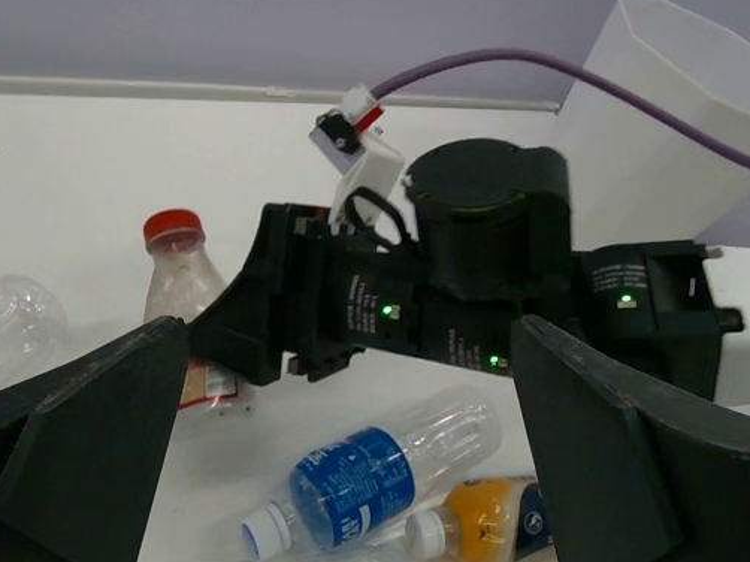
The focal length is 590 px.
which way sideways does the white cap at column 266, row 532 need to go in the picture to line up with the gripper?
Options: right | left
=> right
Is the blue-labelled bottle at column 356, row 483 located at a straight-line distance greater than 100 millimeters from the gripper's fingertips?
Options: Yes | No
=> Yes
